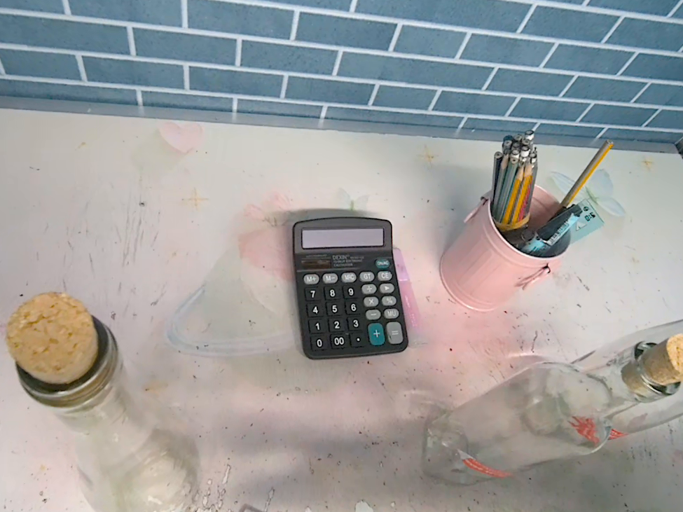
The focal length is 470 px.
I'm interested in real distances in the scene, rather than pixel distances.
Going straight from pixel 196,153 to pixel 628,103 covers 63.4 centimeters.
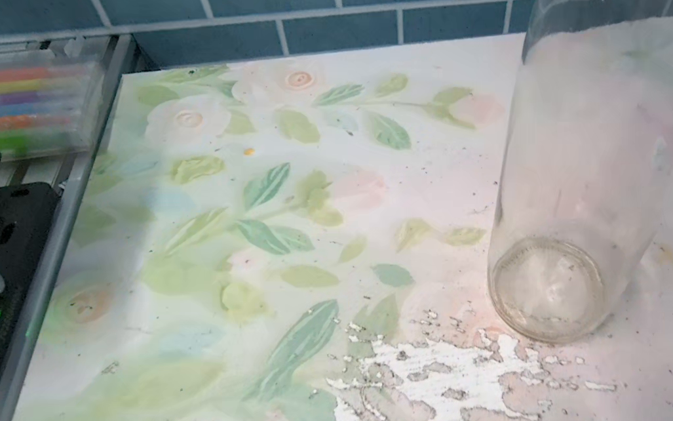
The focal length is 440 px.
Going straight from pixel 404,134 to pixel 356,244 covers 11.3 centimeters.
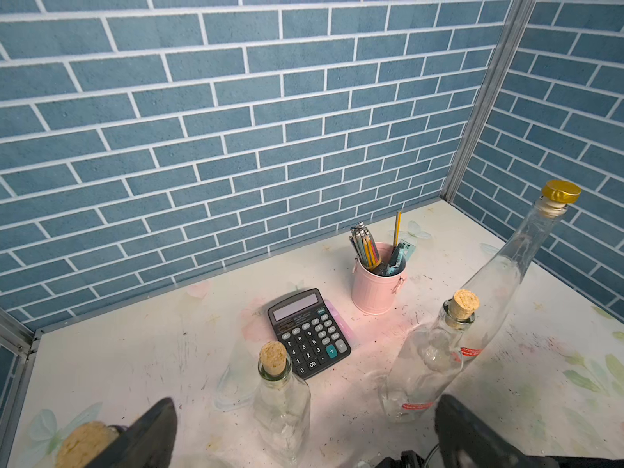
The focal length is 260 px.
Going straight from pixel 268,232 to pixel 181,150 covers 26.9 centimeters.
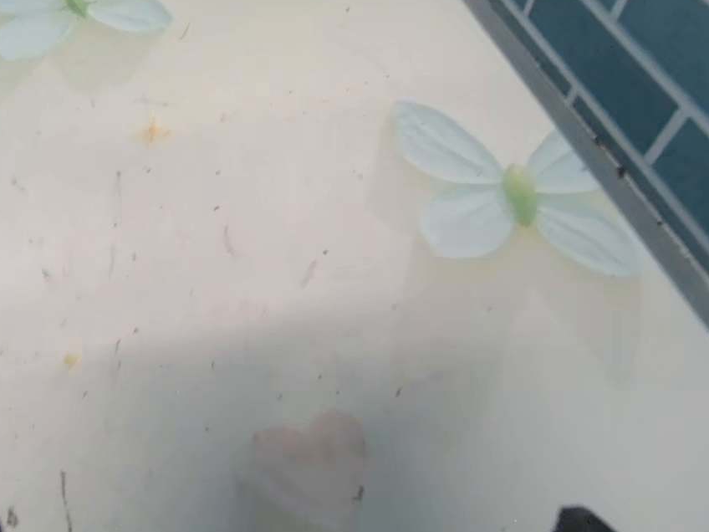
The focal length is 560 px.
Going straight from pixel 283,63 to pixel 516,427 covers 18.3 centimeters.
